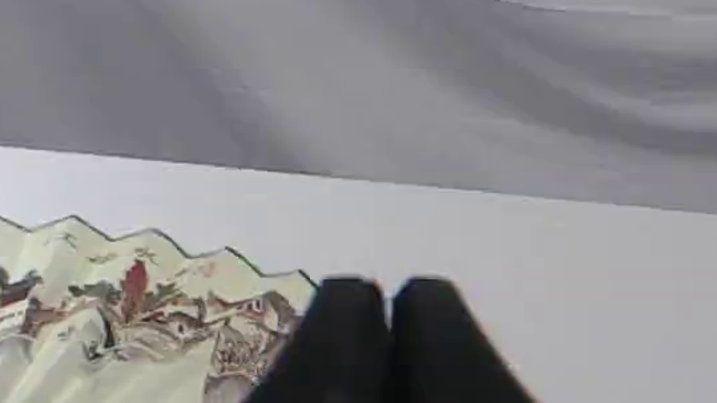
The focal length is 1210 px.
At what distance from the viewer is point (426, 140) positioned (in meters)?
1.785

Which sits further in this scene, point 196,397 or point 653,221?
point 653,221

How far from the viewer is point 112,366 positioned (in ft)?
2.293

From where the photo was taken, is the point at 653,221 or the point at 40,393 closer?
the point at 40,393

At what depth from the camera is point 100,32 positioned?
1.682 meters

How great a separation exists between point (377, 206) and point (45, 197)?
0.770ft

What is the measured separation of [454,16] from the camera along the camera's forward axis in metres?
1.686

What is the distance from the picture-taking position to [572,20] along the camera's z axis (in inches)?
66.72

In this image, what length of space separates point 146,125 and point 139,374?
1.102m

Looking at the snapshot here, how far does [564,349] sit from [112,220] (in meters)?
0.316

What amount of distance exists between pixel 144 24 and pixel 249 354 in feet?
3.449

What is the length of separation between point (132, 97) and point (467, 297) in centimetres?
103.2

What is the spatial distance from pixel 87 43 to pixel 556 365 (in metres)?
1.106

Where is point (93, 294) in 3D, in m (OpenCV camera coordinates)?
(-0.163, 0.056, 0.757)

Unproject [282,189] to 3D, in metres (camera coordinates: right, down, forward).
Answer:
(-0.056, -0.009, 0.892)

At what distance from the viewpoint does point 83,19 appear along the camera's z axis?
5.476 ft

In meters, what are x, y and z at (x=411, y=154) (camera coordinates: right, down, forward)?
(0.080, -0.069, 1.797)

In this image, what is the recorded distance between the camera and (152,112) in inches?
68.83

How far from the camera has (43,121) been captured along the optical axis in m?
1.749

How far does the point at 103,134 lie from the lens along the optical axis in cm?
176.6
